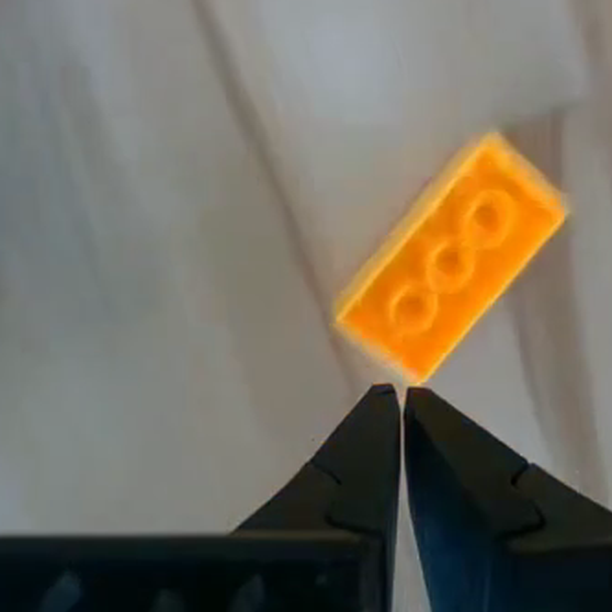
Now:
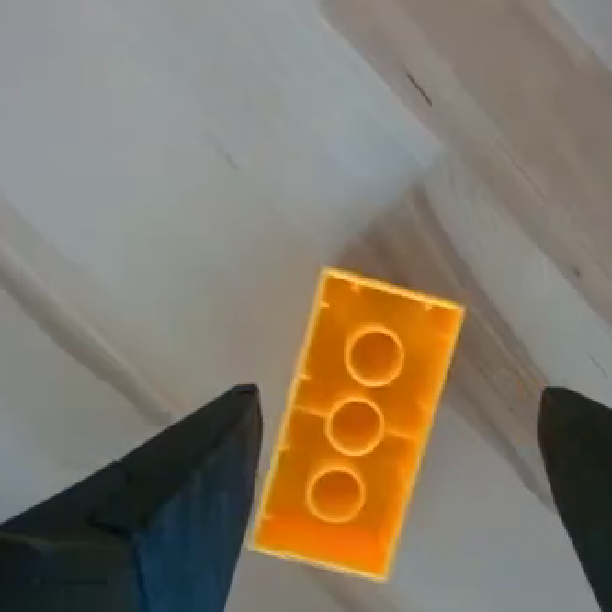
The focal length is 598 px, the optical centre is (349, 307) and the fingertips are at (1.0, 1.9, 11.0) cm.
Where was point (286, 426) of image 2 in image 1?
[400, 246]
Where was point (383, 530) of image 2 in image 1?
[432, 351]
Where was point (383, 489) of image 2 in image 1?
[445, 325]
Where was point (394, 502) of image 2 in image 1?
[449, 337]
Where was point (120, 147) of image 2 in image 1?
out of view
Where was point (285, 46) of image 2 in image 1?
out of view
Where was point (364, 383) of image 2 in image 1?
[469, 241]
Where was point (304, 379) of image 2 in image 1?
[431, 216]
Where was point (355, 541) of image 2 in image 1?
[410, 348]
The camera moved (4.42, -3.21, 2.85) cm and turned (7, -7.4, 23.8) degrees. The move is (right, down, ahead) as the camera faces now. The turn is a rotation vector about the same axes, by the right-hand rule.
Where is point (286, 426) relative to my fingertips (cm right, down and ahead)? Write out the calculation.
Same point in image 1: (400, 246)
Lens distortion: small
Corrected for the turn = (400, 246) rotated by (-7, 7.4, -23.8) degrees = (462, 285)
Disparity in x = 462 - 286 = 176 px
Pixels from centre = 462 - 349 = 113 px
Depth = (focal length * move right - pixels from centre * move ahead) / disparity = (598 * 4.42 - 113 * 2.85) / 176 = (2643.16 - 322.05) / 176 = 2321.11 / 176 = 13.2 cm
Right of the camera = (x - centre x) * depth / focal length = (286 - 349) * 13.2 / 598 = -1.4 cm
Down from the camera = (y - centre y) * depth / focal length = (426 - 307) * 13.2 / 598 = 2.6 cm
From the fingertips = (right, down, depth) - fingertips = (-1.4, 2.6, 13.2) - (1.0, 1.9, 11.0) = (-2.4, 0.7, 2.2) cm
Would closing now pinch that exact spot? no
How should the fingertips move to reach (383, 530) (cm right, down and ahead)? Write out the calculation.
Same point in image 1: (432, 351)
Lens distortion: small
Corrected for the turn = (432, 351) rotated by (-7, 7.4, -23.8) degrees = (539, 370)
Disparity in y = 370 - 530 = -160 px
Pixels from centre = 370 - 307 = 63 px
Depth = (focal length * move down - pixels from centre * move ahead) / disparity = (598 * (-3.21) - 63 * 2.85) / (-160) = (-1919.58 - 179.55) / (-160) = -2099.13 / (-160) = 13.1 cm
Right of the camera = (x - centre x) * depth / focal length = (383 - 349) * 13.1 / 598 = 0.7 cm
Down from the camera = (y - centre y) * depth / focal length = (530 - 307) * 13.1 / 598 = 4.9 cm
From the fingertips = (right, down, depth) - fingertips = (0.7, 4.9, 13.1) - (1.0, 1.9, 11.0) = (-0.3, 3.0, 2.1) cm
Would closing now pinch that exact spot? no
